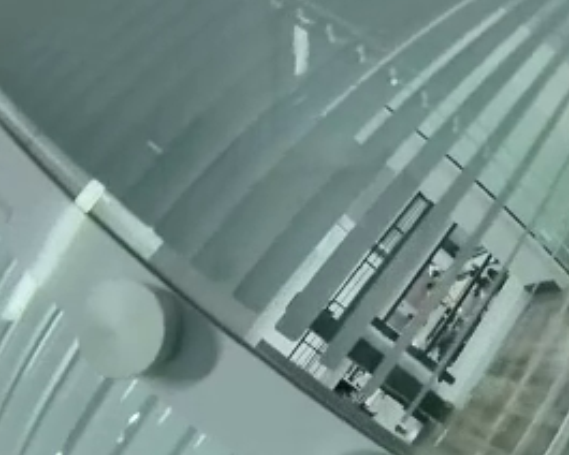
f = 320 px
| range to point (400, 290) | 5 in |
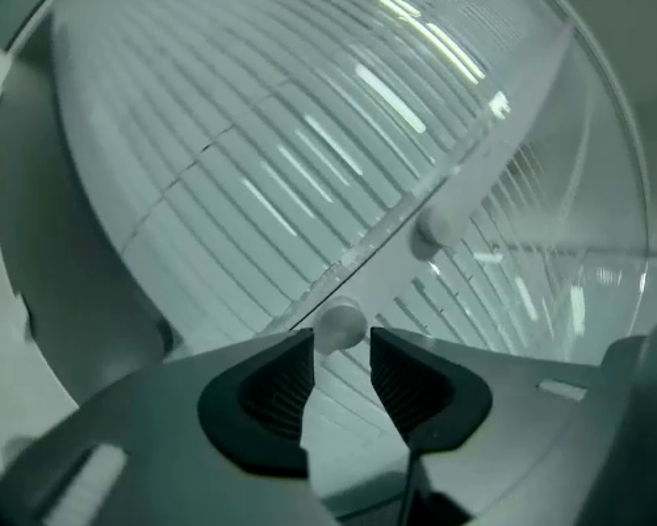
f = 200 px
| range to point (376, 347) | 4 in |
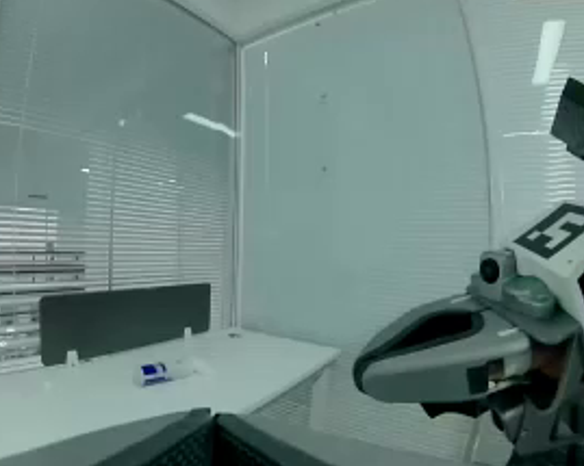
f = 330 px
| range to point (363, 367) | 8 in |
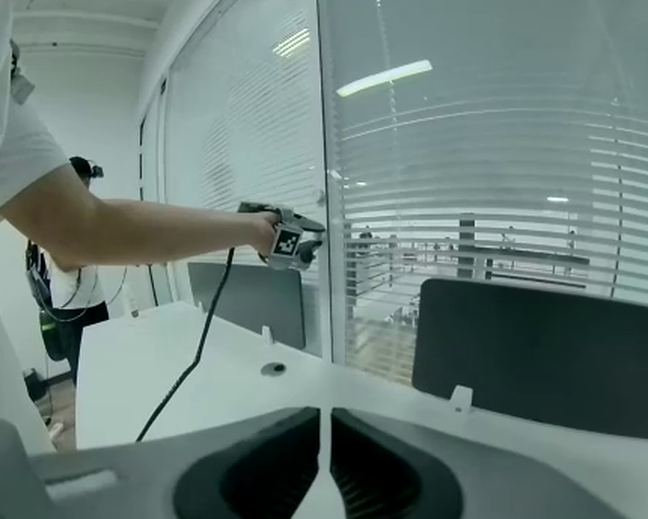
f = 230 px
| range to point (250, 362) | 22 in |
